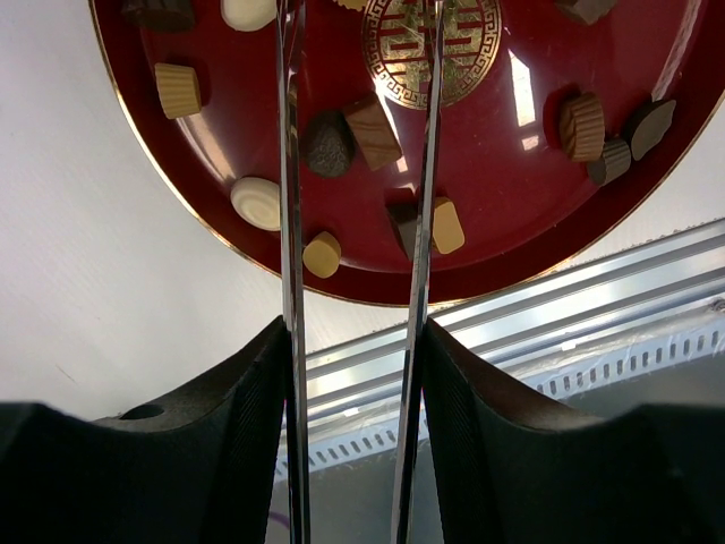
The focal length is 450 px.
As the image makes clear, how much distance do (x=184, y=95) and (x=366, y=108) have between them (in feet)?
0.288

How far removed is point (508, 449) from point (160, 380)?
0.331m

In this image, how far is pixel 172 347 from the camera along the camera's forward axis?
0.319 metres

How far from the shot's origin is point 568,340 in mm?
344

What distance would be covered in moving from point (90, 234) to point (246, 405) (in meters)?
0.234

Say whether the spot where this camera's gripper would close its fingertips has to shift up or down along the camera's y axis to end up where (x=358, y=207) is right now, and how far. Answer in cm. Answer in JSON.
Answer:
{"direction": "up", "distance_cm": 5.8}

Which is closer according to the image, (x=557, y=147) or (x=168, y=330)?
(x=557, y=147)

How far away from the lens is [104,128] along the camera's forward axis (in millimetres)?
234

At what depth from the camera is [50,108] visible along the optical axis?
8.90 inches

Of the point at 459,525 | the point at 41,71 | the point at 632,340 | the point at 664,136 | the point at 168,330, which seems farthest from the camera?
the point at 632,340

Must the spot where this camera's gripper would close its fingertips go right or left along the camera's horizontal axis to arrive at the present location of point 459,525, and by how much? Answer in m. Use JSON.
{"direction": "right", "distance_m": 0.023}

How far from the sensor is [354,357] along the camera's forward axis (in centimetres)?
33.8

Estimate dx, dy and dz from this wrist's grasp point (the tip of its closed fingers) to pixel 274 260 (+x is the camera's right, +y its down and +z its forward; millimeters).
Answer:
(-49, -27, 113)

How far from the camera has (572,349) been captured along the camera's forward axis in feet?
1.144

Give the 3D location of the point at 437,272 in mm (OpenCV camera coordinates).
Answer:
(48, -1, 292)

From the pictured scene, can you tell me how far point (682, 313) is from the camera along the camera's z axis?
33.7cm

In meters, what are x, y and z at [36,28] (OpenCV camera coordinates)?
(-0.154, -0.115, 0.207)

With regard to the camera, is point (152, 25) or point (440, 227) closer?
point (152, 25)

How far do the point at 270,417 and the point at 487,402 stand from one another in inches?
2.17

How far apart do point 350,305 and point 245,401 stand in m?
0.226

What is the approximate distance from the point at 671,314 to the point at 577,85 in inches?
8.05

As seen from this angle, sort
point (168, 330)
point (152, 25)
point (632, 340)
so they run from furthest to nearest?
point (632, 340) > point (168, 330) > point (152, 25)

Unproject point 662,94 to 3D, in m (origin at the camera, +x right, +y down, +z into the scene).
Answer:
(0.163, -0.098, 0.240)

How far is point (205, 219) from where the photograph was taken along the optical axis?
0.788 ft

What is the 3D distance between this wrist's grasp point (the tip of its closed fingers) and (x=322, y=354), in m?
0.192

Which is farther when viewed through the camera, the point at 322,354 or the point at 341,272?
the point at 322,354

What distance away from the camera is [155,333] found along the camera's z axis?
311mm
